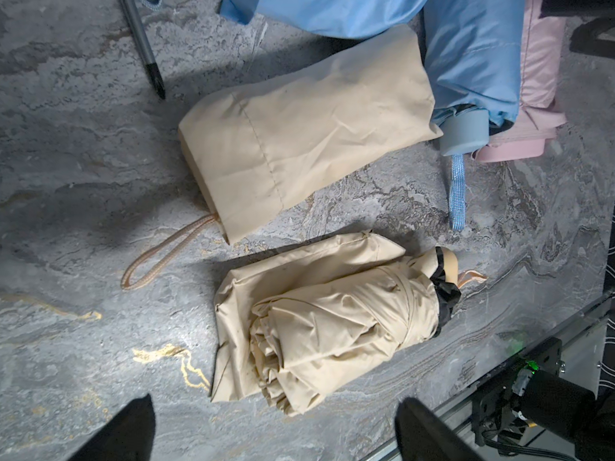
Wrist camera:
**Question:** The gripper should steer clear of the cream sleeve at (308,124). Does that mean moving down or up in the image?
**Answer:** Down.

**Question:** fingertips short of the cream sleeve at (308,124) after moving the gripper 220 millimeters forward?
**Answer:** No.

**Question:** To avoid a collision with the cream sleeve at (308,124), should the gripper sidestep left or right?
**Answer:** Left.

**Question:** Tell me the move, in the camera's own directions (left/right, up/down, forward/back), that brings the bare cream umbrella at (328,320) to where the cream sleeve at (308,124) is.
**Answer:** Left 14 millimeters; up 101 millimeters; back 19 millimeters.

